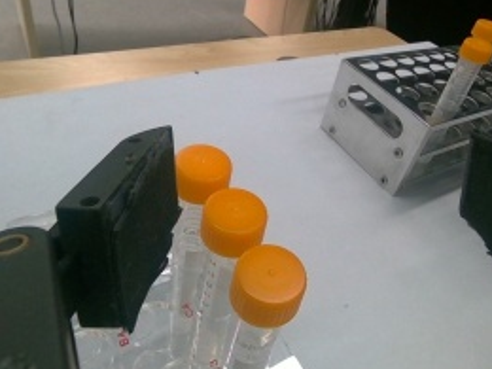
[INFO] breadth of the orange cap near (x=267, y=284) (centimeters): 1.9
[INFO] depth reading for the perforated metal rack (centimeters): 32.8
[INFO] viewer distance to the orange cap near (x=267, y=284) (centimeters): 11.1
